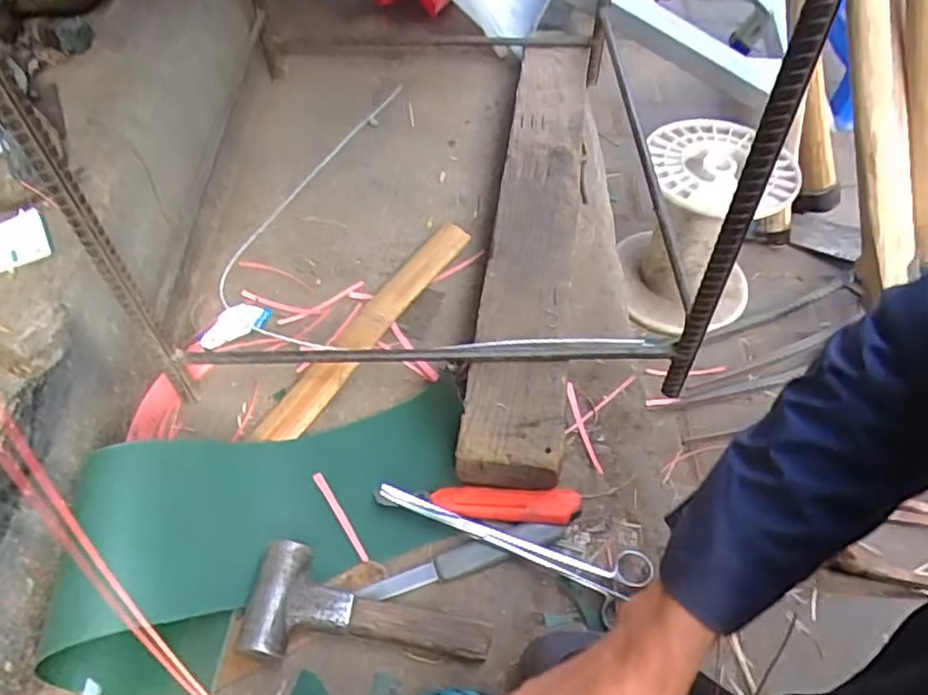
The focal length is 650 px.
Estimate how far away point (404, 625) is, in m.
0.504
